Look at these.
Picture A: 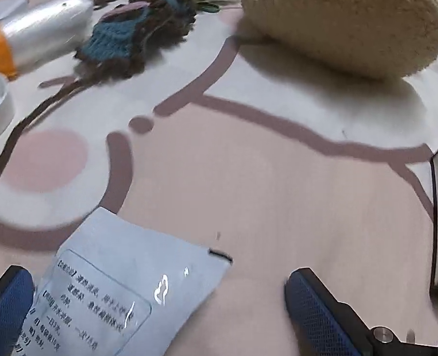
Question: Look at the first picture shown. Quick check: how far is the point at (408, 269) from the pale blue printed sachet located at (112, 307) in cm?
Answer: about 12.9 centimeters

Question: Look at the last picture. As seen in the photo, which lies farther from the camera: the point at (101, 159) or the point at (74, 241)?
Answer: the point at (101, 159)

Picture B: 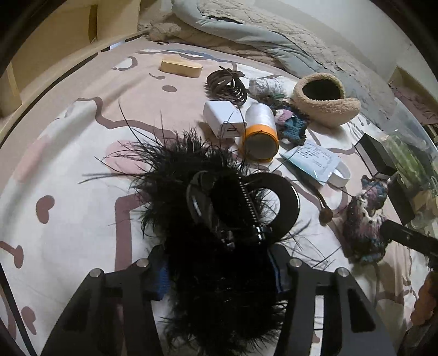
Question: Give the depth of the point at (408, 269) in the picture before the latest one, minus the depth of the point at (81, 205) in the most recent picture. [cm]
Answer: 2.1 centimeters

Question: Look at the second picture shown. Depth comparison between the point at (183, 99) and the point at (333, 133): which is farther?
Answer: the point at (333, 133)

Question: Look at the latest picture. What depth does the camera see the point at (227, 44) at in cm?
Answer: about 48.2 centimeters

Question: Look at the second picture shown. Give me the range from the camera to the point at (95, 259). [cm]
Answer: about 8.4 centimeters

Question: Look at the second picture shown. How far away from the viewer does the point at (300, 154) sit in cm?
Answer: about 19.4 centimeters

